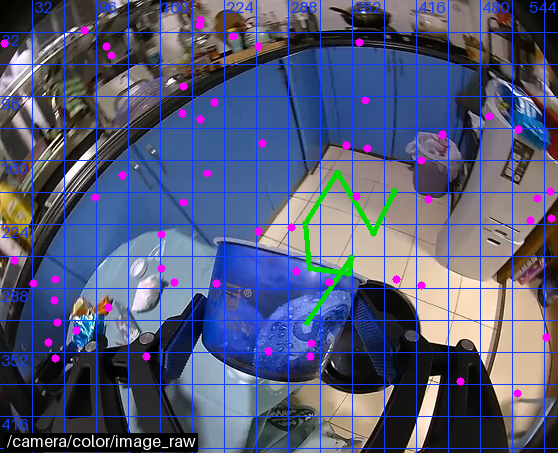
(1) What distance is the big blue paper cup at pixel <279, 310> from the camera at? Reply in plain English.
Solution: Estimated at 7.5 cm.
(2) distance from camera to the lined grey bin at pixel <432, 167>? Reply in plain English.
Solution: Somewhere near 82.1 cm.
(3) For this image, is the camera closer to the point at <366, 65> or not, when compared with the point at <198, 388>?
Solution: No
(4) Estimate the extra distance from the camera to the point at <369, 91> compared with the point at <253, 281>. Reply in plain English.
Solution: Estimated 82.7 cm.
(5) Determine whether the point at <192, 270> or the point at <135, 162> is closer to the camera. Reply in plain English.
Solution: It looks like the point at <192, 270> is nearer.
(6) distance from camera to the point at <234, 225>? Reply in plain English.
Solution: 89.3 cm from the camera.
